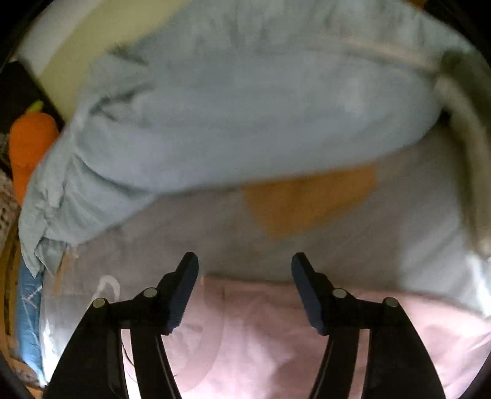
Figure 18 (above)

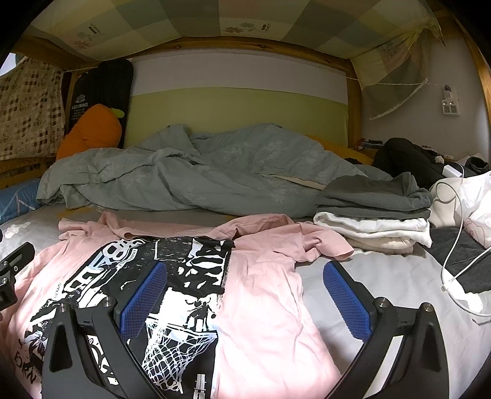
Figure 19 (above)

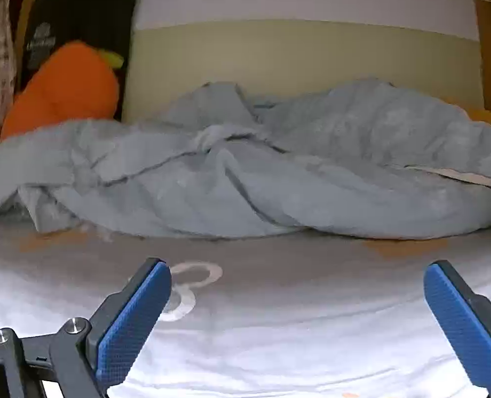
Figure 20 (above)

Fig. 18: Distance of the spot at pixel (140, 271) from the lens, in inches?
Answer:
7.6in
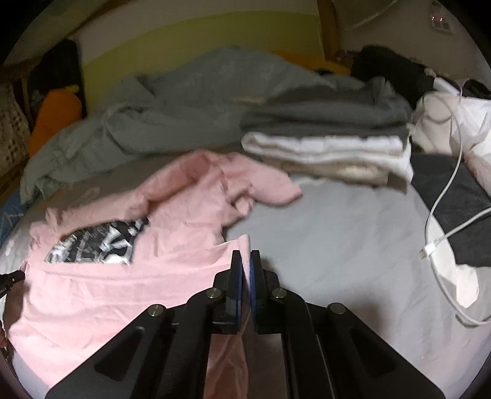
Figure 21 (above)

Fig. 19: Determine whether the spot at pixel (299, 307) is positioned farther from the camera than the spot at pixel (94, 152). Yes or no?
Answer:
no
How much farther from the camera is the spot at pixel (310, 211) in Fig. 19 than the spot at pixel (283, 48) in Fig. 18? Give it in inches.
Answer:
13.0in
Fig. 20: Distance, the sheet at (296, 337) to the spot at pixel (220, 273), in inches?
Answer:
6.4in
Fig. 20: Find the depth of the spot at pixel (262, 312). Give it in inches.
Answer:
11.5in
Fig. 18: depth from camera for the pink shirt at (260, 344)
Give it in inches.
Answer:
4.4in
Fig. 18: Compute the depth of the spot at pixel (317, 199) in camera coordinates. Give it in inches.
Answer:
6.2in
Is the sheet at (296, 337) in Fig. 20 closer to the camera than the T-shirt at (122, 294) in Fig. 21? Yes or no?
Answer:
no
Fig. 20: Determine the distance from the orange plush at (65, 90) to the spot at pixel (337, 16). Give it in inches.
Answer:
38.2in
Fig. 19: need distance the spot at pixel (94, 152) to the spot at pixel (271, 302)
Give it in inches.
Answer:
36.3in
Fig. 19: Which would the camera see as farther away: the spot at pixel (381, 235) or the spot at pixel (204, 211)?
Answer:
the spot at pixel (204, 211)
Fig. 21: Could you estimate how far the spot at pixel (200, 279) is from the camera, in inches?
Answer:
5.7in
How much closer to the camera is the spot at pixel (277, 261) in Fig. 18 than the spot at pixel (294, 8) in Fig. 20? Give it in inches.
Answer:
30.2in
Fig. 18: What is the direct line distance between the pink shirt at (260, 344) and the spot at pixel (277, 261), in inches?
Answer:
2.6in
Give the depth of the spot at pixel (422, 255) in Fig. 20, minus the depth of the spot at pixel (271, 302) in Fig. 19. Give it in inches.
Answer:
7.0in
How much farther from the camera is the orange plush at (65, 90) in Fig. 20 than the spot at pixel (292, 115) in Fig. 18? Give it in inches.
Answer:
26.3in
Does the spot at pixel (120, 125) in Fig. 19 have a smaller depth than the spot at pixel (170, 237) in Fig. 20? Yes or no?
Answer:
no
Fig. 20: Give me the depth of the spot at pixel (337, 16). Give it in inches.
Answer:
35.9in
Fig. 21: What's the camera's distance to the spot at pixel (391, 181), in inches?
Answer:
8.1in
